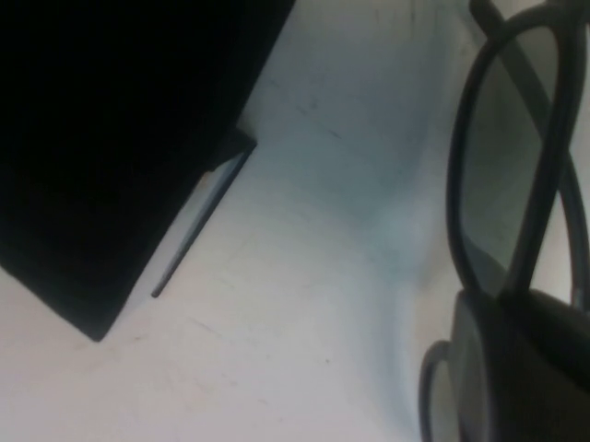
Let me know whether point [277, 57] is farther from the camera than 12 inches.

no

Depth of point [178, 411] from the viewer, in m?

0.203 meters.

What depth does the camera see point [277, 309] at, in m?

Looks like 0.178 meters.

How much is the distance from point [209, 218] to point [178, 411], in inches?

roughly 3.0 inches

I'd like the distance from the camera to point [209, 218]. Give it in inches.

Somewhere near 6.8 inches.

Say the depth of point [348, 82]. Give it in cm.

About 14.9 centimeters.

